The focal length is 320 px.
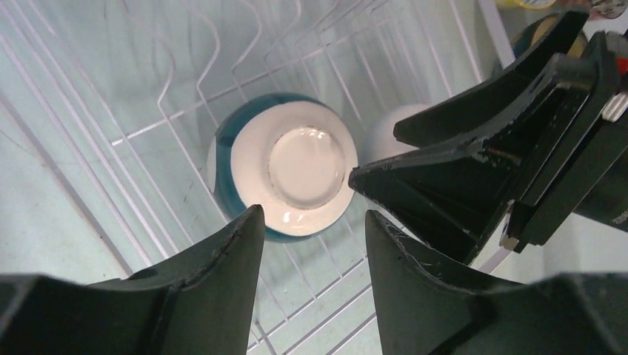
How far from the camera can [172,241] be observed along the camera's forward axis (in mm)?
255

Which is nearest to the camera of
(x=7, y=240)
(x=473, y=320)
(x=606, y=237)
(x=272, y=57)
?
(x=473, y=320)

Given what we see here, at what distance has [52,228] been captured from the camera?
22.4cm

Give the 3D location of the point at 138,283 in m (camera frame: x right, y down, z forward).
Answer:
(-0.036, 0.021, 0.064)

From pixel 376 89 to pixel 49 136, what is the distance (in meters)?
0.282

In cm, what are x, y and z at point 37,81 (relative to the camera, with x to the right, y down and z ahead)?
(-19.4, -6.8, 22.0)

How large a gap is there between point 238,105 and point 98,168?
0.117m

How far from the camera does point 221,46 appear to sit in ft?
0.884

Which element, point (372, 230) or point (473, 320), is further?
point (372, 230)

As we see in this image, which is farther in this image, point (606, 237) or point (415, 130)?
point (606, 237)

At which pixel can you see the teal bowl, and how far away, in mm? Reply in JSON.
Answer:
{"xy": [228, 177], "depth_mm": 201}

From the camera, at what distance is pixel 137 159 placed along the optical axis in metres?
0.245

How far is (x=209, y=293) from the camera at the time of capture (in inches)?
3.01

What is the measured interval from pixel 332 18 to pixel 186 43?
14.1 cm

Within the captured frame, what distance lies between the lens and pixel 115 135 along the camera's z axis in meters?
0.239

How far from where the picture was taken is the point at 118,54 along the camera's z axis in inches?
9.40

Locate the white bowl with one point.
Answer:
(388, 125)

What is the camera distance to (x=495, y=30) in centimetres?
25.0

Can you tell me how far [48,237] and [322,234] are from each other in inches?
8.46
